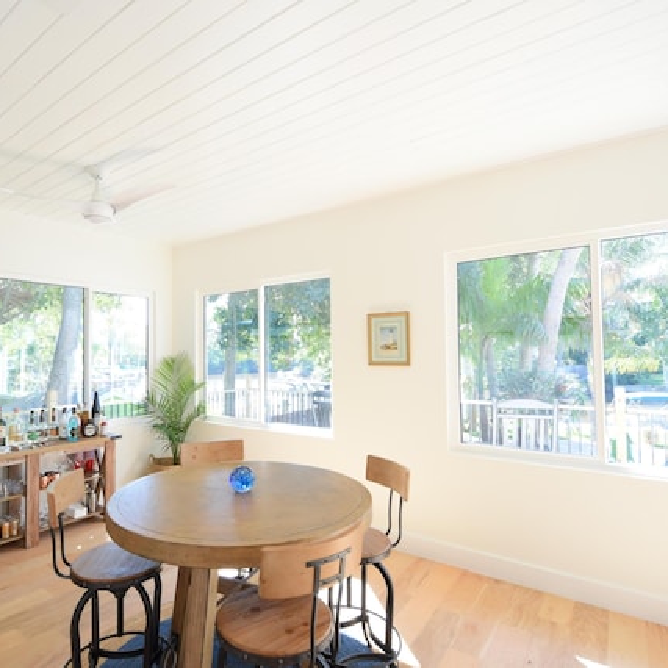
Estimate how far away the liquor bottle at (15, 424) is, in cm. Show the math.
Edge pixels: (15, 407), (16, 445)
Real span ≈ 30.5 cm
Apparent span = sqrt((16 - 15)^2 + (445 - 407)^2) = 38 px
Focal length ≈ 450 px
Depth = focal length * real span / apparent span = 450 * 30.5 / 38 = 361.2 cm
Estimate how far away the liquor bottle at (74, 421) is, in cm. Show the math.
Edge pixels: (73, 406), (73, 440)
Real span ≈ 29.6 cm
Apparent span = 440 - 406 = 34 px
Depth = focal length * real span / apparent span = 450 * 29.6 / 34 = 391.8 cm
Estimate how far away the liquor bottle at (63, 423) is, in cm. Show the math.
Edge pixels: (64, 405), (62, 438)
Real span ≈ 28.1 cm
Apparent span = sqrt((64 - 62)^2 + (438 - 405)^2) = 33 px
Depth = focal length * real span / apparent span = 450 * 28.1 / 33 = 383.2 cm
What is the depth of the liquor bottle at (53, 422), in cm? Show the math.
Edge pixels: (53, 406), (53, 438)
Real span ≈ 27.4 cm
Apparent span = 438 - 406 = 32 px
Depth = focal length * real span / apparent span = 450 * 27.4 / 32 = 385.3 cm
